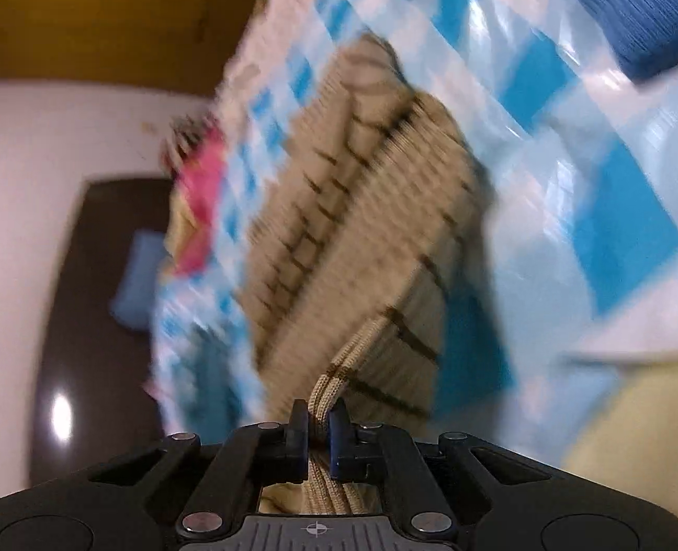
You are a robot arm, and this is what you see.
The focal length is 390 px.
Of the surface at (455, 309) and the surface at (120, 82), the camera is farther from the surface at (120, 82).
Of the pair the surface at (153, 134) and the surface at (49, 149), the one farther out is the surface at (153, 134).
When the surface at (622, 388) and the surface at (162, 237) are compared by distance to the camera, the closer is the surface at (622, 388).
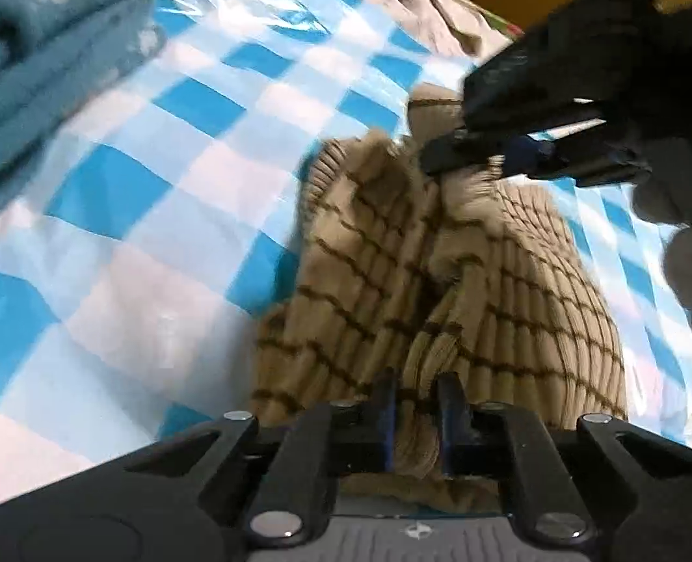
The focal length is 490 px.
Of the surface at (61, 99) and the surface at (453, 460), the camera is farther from the surface at (61, 99).
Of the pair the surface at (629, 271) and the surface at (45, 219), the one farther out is the surface at (629, 271).
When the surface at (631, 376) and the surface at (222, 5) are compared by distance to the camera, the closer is the surface at (631, 376).
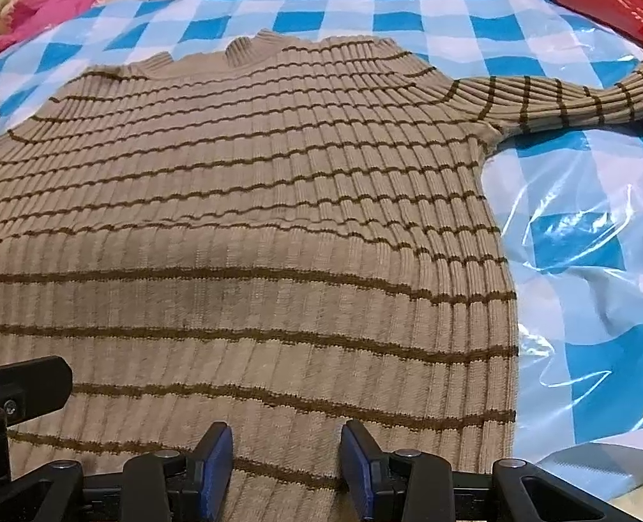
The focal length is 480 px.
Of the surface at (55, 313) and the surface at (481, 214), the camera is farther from the surface at (481, 214).
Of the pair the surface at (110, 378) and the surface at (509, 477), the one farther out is the surface at (110, 378).
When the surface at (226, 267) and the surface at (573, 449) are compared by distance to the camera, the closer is the surface at (573, 449).
